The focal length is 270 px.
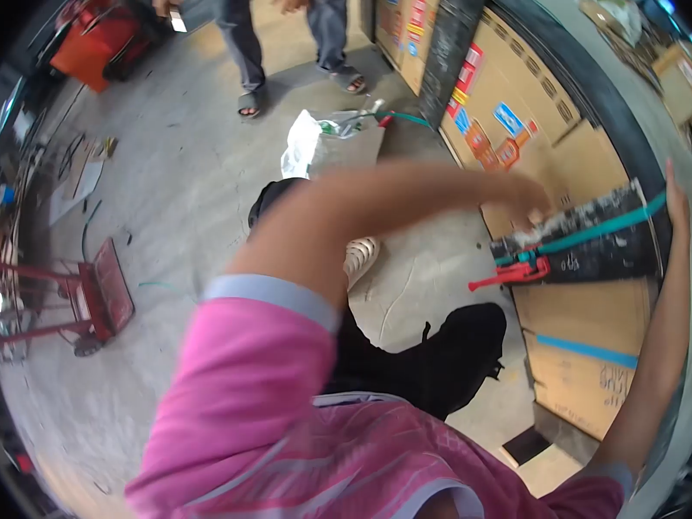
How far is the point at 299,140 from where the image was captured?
832mm

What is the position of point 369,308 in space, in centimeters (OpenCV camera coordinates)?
(7.2, 14.7, 79.0)

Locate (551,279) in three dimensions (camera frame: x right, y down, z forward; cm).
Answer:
(48.5, 4.5, 48.9)

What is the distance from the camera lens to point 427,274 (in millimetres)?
790

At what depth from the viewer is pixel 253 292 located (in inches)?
6.54

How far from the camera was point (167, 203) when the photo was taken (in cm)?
90.9

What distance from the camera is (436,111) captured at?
0.722 metres

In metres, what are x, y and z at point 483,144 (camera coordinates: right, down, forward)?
(0.363, -0.308, 0.592)

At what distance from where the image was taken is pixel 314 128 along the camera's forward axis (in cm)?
79.6

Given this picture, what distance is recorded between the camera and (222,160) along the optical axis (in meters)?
0.902

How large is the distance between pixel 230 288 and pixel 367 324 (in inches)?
25.87

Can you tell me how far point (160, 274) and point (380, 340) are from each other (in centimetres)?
85.7

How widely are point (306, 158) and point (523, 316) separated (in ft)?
2.824

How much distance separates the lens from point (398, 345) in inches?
31.32

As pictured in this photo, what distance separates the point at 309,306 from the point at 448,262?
0.715 m

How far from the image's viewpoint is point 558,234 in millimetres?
417
